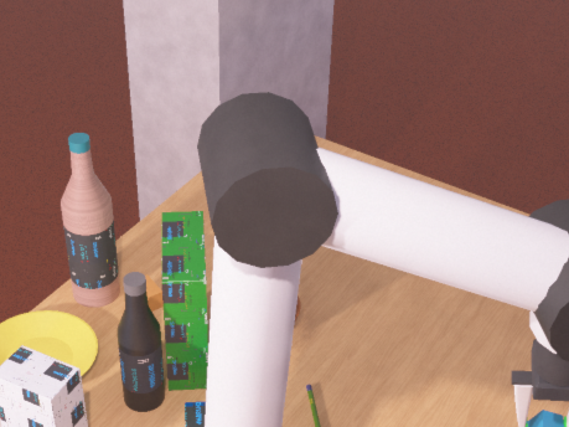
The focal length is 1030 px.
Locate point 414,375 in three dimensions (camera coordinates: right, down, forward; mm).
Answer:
(200, 249, 1576)

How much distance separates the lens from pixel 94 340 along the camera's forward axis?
1.587m

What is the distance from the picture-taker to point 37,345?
1.603m

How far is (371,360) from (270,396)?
63.3 centimetres

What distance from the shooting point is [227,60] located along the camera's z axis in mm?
2304

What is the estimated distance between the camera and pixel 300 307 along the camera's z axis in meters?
1.634

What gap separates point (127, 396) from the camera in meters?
1.500

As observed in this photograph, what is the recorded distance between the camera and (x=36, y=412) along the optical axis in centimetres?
134.3

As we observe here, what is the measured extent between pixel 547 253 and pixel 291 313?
235 millimetres

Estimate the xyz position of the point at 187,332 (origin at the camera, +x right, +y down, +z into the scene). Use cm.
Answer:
(-13.7, 16.8, 146.9)

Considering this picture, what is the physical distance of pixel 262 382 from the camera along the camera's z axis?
0.967 meters

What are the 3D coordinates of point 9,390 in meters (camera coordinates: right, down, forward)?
(-0.354, 0.228, 1.343)

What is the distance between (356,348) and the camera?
162.0cm

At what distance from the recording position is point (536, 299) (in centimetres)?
88.7
